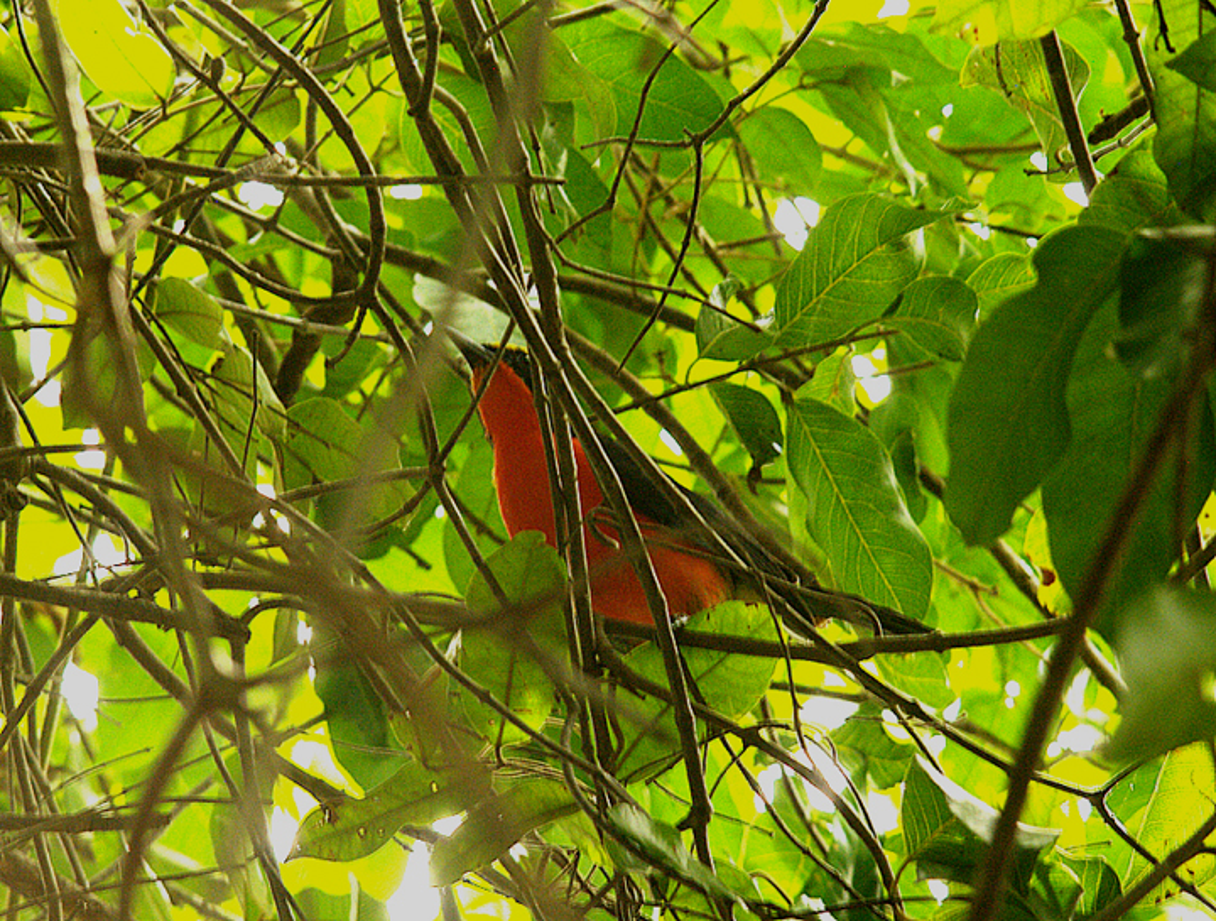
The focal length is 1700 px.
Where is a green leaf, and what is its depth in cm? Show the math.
Position in the image: (1024, 382)
Edges: (963, 534), (1088, 227)
Size in the image = sqrt((1088 - 963)^2 + (534 - 227)^2) = 331 px
Real size: about 10.0 cm
Distance = focal length * real size / size in the image = 1700 * 10.0 / 331 = 51.4 cm
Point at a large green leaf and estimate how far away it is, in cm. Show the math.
Position in the image: (1110, 467)
Edges: (1110, 305), (1110, 632)
Size in the image = 632 - 305 = 327 px
Real size: about 10.6 cm
Distance = focal length * real size / size in the image = 1700 * 10.6 / 327 = 55.1 cm
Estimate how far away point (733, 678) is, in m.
0.720
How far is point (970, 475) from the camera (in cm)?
51.0
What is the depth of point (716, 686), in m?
0.724
